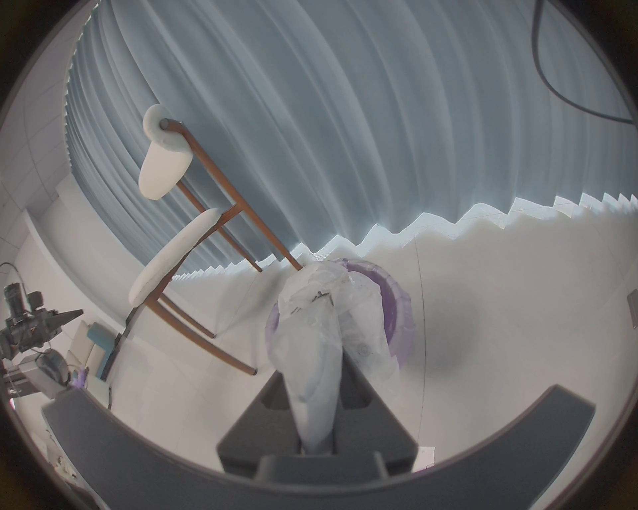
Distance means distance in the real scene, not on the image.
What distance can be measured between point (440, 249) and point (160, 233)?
5.126 feet

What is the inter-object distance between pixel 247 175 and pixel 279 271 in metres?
0.47

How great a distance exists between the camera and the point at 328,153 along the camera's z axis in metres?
0.46

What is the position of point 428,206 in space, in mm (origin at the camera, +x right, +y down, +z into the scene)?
(402, -175, 548)

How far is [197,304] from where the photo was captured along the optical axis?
3.350 ft

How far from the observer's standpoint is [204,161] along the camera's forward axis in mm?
404

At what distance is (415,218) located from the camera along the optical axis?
0.56 m

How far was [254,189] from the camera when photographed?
0.66 m

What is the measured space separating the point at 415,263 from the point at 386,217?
19.0 cm

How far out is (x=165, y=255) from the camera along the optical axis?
0.31 m

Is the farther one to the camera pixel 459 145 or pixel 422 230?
pixel 422 230

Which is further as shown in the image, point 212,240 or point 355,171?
point 212,240

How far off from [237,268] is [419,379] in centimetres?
111.8

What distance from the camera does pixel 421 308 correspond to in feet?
1.34

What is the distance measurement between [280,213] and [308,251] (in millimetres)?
227

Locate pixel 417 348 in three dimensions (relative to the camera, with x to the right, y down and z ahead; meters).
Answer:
(0.237, 0.225, 0.344)

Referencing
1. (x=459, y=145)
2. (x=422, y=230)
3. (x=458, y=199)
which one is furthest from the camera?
(x=422, y=230)

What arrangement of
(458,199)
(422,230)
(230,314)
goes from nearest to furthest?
(458,199) → (422,230) → (230,314)

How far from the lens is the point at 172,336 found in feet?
2.96

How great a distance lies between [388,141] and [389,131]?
0.088ft

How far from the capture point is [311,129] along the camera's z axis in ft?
1.35

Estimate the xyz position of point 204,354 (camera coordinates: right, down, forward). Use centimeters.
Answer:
(-56.0, 48.8, 67.4)

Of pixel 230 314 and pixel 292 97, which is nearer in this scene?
pixel 292 97
